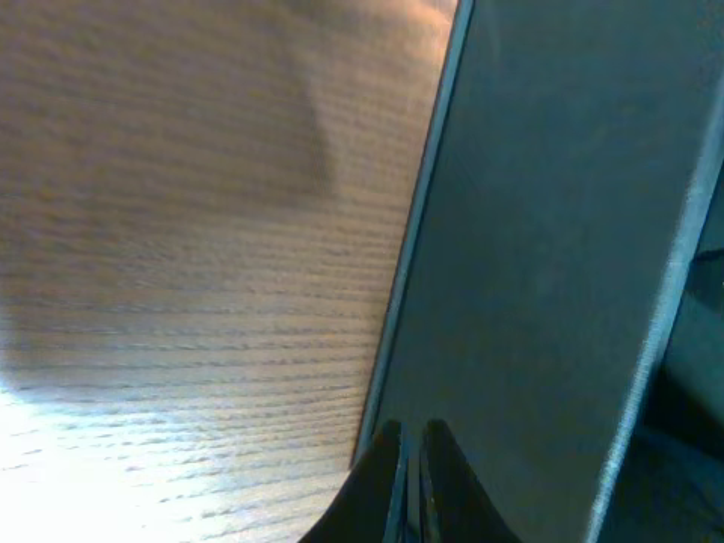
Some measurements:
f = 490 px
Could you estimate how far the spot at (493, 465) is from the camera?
0.117 m

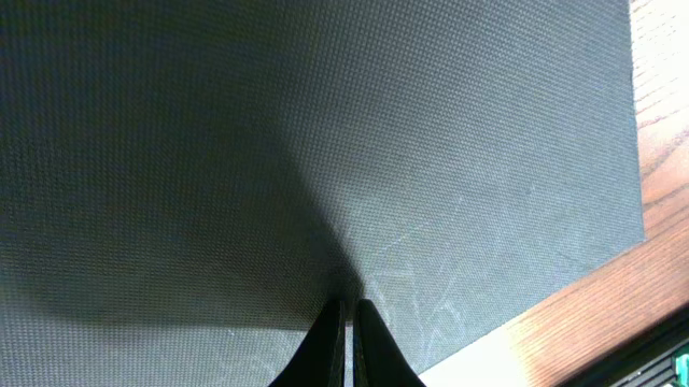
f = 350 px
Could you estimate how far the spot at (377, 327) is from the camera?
0.075 m

